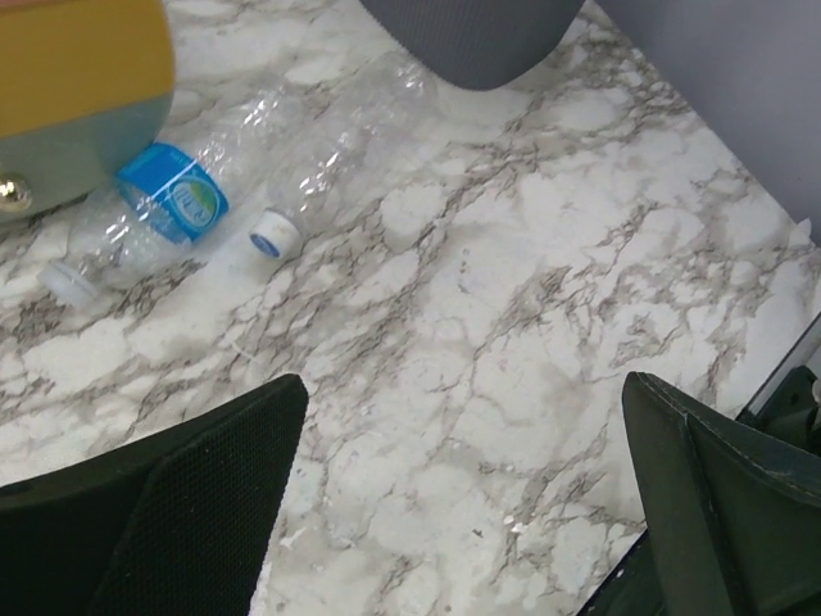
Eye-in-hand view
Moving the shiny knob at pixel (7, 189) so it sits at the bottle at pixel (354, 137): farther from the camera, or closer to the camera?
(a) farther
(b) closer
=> (a)
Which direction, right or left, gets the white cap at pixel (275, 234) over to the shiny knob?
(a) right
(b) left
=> (b)
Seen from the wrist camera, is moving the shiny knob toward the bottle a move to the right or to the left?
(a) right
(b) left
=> (a)
